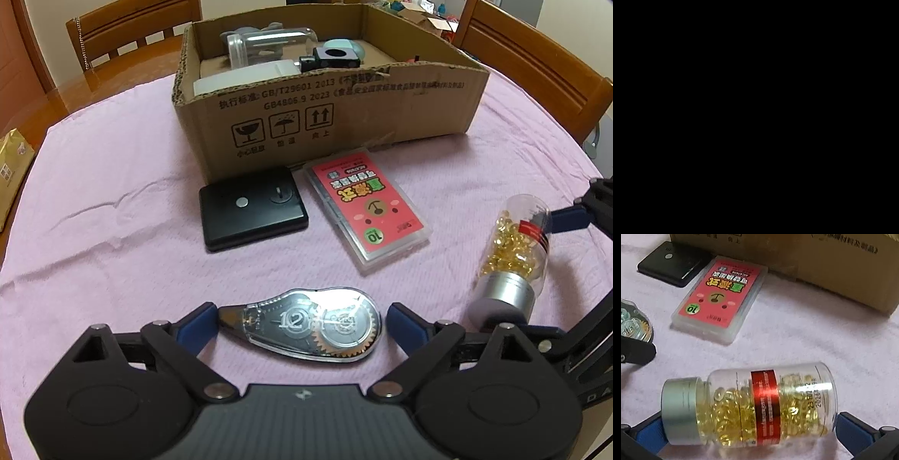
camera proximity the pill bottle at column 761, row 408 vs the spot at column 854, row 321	the pill bottle at column 761, row 408
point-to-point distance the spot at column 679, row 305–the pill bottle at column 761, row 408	12.3 centimeters
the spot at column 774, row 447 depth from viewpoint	14.9 centimeters
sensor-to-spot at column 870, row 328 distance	20.5 centimeters
